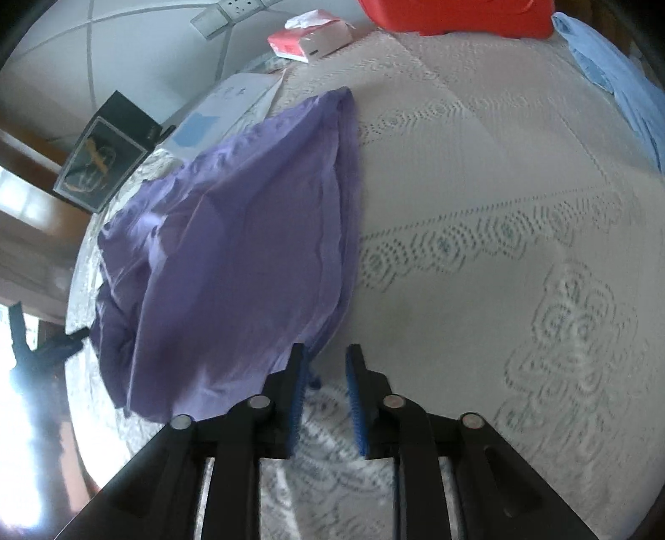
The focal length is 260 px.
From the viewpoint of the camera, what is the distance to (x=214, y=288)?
195 mm

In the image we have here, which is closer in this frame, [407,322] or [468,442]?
[468,442]

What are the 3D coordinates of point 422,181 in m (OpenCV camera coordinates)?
(0.064, -0.063, 0.170)

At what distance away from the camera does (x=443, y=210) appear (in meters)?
0.158

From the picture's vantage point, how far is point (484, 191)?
5.93 inches

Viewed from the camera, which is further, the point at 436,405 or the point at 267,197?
the point at 267,197

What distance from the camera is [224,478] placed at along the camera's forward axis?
43mm

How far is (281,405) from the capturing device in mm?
75

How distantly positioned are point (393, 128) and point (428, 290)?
0.142 metres

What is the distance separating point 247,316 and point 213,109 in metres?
0.347

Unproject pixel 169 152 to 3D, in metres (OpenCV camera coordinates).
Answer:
(-0.264, -0.195, 0.330)

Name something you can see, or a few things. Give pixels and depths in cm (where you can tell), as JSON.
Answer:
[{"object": "red plastic case", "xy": [458, 12]}, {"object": "white-and-blue paper", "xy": [222, 106], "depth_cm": 31.7}, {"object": "light blue garment", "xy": [618, 81]}, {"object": "red tissue box", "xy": [311, 36]}]

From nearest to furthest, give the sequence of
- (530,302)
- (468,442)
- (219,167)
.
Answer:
(468,442) → (530,302) → (219,167)

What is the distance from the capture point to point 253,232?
8.02 inches

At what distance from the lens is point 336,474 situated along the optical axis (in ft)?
0.418

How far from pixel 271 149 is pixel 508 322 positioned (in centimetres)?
23.1

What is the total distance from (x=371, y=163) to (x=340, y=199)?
0.134 ft

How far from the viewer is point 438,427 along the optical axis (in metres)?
0.062
